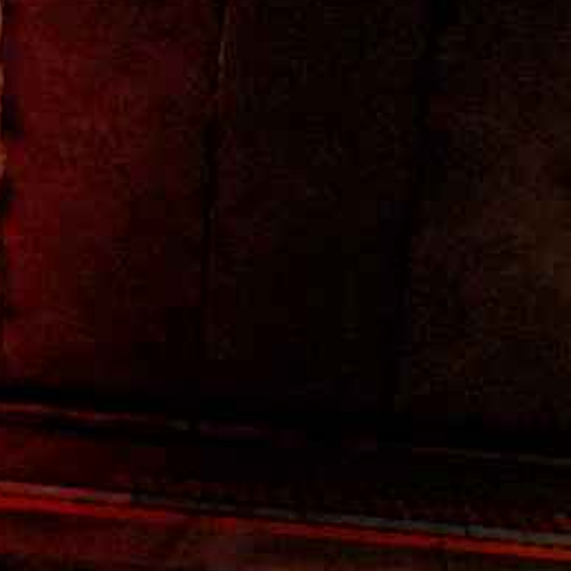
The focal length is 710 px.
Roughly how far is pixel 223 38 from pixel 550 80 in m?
3.14

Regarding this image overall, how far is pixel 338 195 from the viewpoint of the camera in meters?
7.09

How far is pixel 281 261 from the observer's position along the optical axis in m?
7.21

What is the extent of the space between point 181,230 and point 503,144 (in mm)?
3294

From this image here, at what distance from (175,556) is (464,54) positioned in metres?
5.13

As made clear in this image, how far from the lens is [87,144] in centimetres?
729

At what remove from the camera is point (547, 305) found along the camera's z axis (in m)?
6.98

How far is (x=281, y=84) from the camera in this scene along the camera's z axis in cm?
699

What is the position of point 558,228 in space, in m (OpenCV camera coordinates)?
(2.77, -0.57, 6.87)

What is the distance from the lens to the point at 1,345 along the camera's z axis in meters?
7.65

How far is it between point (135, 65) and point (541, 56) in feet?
12.7

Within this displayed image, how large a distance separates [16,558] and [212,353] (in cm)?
290

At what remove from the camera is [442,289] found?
7.07 meters

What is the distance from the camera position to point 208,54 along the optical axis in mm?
7054

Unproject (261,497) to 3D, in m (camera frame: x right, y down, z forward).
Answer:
(-0.19, 1.83, 6.00)

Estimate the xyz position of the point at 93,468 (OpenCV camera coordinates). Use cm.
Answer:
(-168, 167, 650)

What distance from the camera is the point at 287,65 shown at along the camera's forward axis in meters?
6.96

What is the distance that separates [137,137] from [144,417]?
9.17 ft
